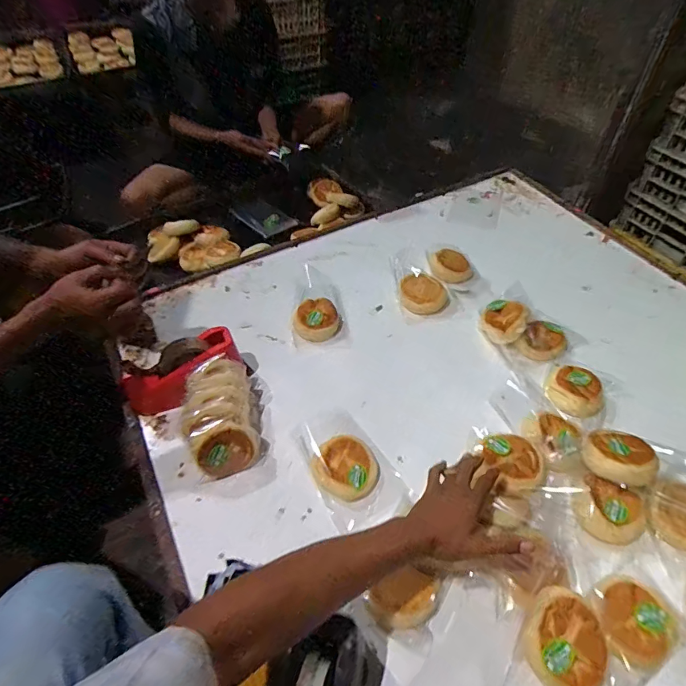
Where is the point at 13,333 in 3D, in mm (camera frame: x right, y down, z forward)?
(-457, -14, 620)

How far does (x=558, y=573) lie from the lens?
56.5 cm

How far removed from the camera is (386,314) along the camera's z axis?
945 millimetres

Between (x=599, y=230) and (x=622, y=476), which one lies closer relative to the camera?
(x=622, y=476)

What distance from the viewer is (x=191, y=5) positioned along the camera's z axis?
3.840 feet

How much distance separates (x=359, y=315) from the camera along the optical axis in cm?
93.9

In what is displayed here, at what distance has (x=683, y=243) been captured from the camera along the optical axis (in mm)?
1228

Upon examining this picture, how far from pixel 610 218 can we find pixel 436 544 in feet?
4.236

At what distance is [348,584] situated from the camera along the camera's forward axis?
1.429ft

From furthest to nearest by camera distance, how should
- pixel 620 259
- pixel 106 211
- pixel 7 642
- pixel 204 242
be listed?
1. pixel 204 242
2. pixel 106 211
3. pixel 620 259
4. pixel 7 642

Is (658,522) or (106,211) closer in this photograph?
(658,522)

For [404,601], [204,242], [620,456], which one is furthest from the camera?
[204,242]

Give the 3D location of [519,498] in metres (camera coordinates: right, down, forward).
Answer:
(0.255, 0.225, 0.636)

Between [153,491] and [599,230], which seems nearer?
[153,491]

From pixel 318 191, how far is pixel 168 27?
56.7 cm

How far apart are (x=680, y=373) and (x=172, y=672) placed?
95.3 cm

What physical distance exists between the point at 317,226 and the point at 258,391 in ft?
2.184

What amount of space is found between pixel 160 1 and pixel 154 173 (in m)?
0.410

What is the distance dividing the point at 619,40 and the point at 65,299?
4.855 ft

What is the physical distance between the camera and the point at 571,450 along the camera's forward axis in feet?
2.237

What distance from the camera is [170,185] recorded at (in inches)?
50.87

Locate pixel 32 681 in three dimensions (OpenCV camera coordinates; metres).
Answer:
(-0.257, 0.280, 0.368)

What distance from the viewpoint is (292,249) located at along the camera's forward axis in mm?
1095
